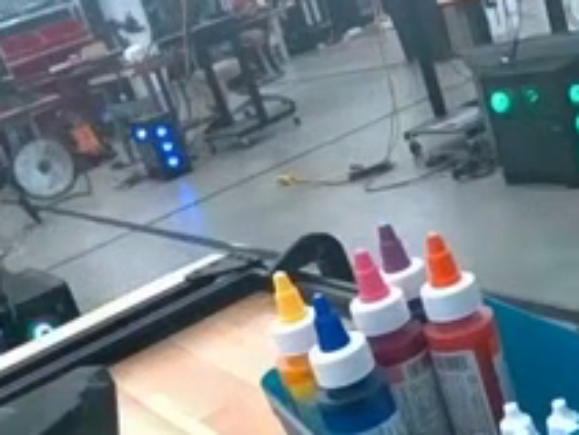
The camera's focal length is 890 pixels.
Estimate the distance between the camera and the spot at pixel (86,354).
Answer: About 0.77 m.
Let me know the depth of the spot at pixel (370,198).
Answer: About 3.85 m.
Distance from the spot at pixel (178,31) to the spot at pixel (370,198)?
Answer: About 1.34 m.
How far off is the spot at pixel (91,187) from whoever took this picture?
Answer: About 4.45 m.
